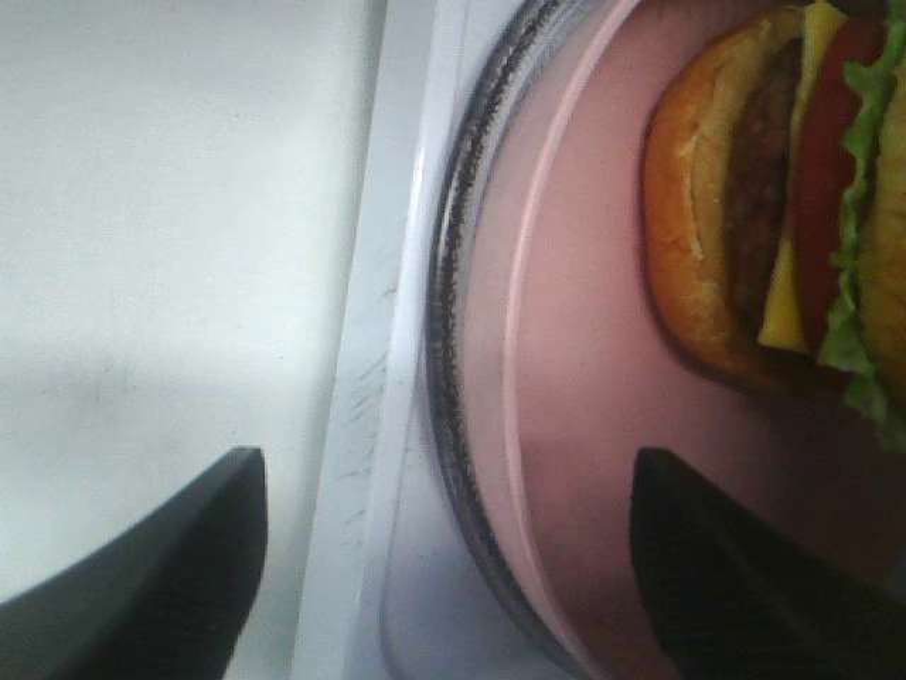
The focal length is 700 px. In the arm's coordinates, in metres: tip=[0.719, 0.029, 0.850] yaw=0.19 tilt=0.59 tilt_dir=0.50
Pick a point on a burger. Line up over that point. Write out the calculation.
Burger: pixel (775, 148)
Going straight down, the gripper lands at: (265, 368)
Offset right in the image ≈ 0.089 m
Offset up in the image ≈ 0.059 m
Image right, in the arm's axes = (cos(yaw), sin(yaw)) = (cos(0.19), sin(0.19)) = (0.982, 0.189)
Image up, in the arm's axes = (-sin(yaw), cos(yaw)) = (-0.189, 0.982)
Move = offset right * image right + offset up * image up = 0.089 * (0.982, 0.189) + 0.059 * (-0.189, 0.982) = (0.076, 0.075) m
New position = tip + move = (0.719, 0.029) + (0.076, 0.075) = (0.795, 0.104) m
Length of the move = sqrt(0.076^2 + 0.075^2) = 0.107 m
Lined up to begin with (within 0.02 m)? 0.107 >= 0.02, so no
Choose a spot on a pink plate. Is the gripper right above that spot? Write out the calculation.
Pink plate: pixel (576, 381)
Going straight down, the gripper lands at: (265, 368)
Offset right in the image ≈ 0.066 m
Offset up in the image ≈ 0.000 m
Image right, in the arm's axes = (cos(yaw), sin(yaw)) = (cos(0.19), sin(0.19)) = (0.982, 0.189)
Image up, in the arm's axes = (-sin(yaw), cos(yaw)) = (-0.189, 0.982)
Move = offset right * image right + offset up * image up = 0.066 * (0.982, 0.189) + 0.000 * (-0.189, 0.982) = (0.065, 0.012) m
New position = tip + move = (0.719, 0.029) + (0.065, 0.012) = (0.784, 0.041) m
Length of the move = sqrt(0.065^2 + 0.012^2) = 0.066 m
Lined up (within 0.02 m)? 0.066 >= 0.02, so no
